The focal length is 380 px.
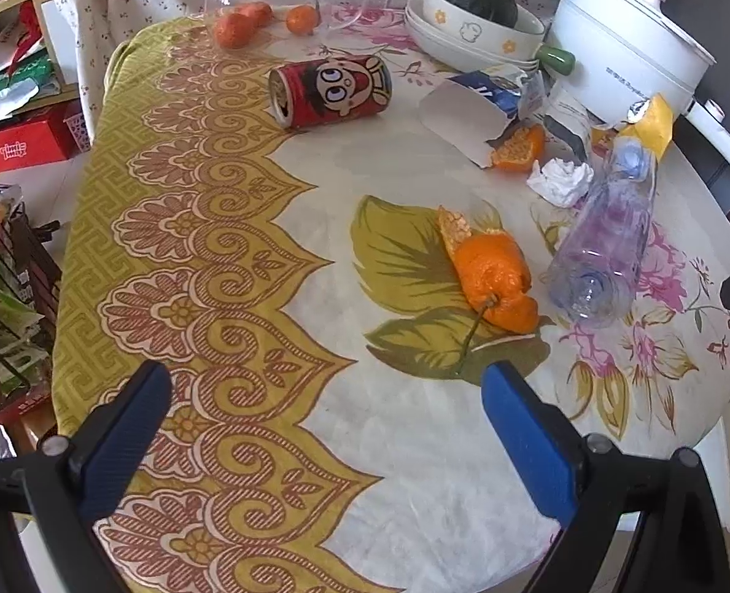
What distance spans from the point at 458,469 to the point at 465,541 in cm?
3.9

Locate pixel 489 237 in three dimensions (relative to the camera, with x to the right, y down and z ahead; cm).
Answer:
(7.4, -3.4, 21.3)

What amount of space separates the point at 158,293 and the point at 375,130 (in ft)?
0.668

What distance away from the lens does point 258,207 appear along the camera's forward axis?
0.223m

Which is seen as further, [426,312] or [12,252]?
[12,252]

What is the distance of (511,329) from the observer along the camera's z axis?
0.676ft

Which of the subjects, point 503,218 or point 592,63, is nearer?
point 503,218

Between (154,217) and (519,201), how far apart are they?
262mm

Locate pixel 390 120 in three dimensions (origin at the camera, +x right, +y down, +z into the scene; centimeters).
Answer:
(2.3, -14.5, 29.0)

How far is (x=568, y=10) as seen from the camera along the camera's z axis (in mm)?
311

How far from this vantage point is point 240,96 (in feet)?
0.907

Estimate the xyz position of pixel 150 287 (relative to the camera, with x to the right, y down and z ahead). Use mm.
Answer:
(-118, -3, 184)

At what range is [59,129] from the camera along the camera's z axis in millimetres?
528

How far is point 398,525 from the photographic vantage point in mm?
153

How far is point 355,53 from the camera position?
1.129 ft

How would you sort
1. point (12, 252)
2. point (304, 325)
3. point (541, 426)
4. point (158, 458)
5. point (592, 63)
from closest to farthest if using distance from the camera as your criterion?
point (541, 426) → point (158, 458) → point (304, 325) → point (12, 252) → point (592, 63)

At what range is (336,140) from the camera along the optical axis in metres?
0.266

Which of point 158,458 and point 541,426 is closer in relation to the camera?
point 541,426

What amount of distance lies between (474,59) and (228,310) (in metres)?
0.338

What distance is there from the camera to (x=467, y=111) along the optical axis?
0.267m

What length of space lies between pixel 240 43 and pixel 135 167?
0.666 ft

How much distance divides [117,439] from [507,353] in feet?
0.636

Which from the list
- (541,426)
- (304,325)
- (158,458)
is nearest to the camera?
(541,426)
